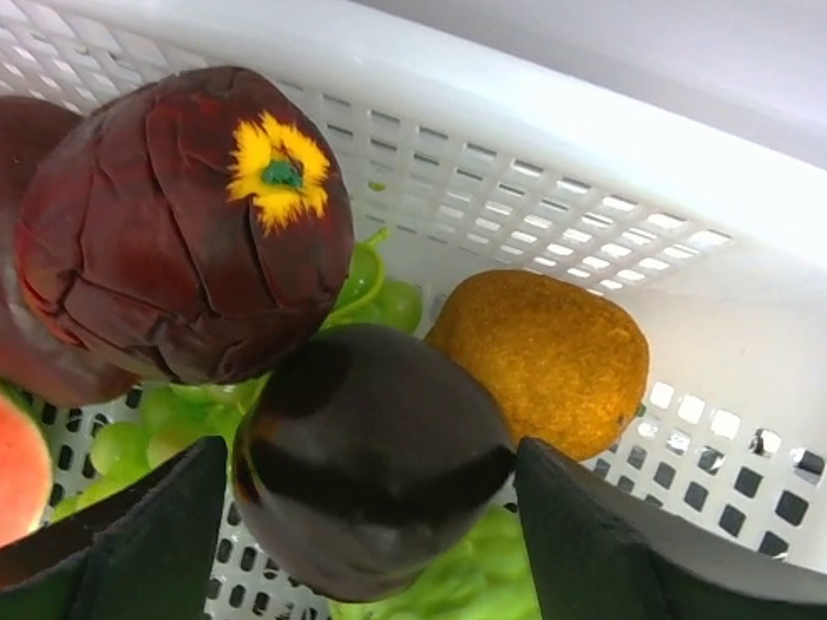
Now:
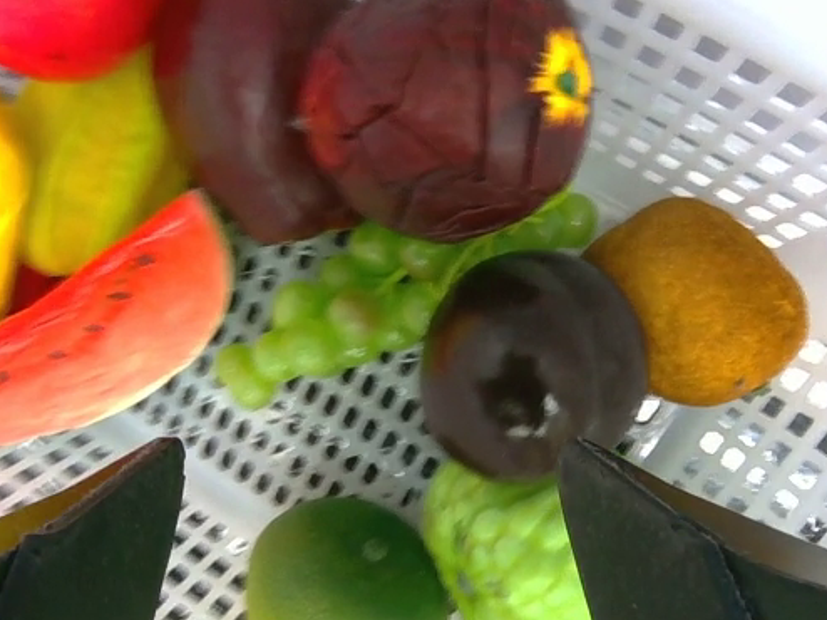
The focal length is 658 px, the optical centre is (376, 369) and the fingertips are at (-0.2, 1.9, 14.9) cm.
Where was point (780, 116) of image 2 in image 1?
[572, 197]
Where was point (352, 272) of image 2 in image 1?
[176, 406]
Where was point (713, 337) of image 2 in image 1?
[576, 392]
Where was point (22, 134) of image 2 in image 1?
out of view
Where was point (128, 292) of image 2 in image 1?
out of view
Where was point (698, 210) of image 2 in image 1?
[501, 281]
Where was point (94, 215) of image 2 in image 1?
out of view
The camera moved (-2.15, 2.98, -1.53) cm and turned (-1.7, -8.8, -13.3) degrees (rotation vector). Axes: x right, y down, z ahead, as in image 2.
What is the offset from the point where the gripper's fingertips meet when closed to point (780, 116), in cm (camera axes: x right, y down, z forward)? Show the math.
Same point in image 1: (572, 197)
Lens distortion: small
With the camera's turn undone = (572, 197) rotated by (1.7, 8.8, 13.3) degrees = (730, 230)
Shift in y = 230 - 116 = 114 px
Pixels from centre = 230 - 369 = -139 px
Depth = (focal length · move down - pixels from centre · move ahead) / shift = (658 · 2.98 - (-139) · (-1.53)) / 114 = (1960.84 - 212.67) / 114 = 1748.17 / 114 = 15.3 cm
Right of the camera ≈ 9.5 cm
Down from the camera ≈ -6.0 cm
From the fingertips = (right, down, depth) - fingertips = (9.5, -6.0, 15.3) - (-0.2, 1.9, 14.9) = (9.7, -7.9, 0.4) cm
Between the fingers? no
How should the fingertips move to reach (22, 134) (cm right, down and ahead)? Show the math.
Same point in image 1: out of view, so can't triangulate
Estimated depth ≈ 21.6 cm
Right of the camera ≈ -11.8 cm
Down from the camera ≈ -7.8 cm
From the fingertips = (right, down, depth) - fingertips = (-11.8, -7.8, 21.6) - (-0.2, 1.9, 14.9) = (-11.6, -9.7, 6.7) cm
Between the fingers? no
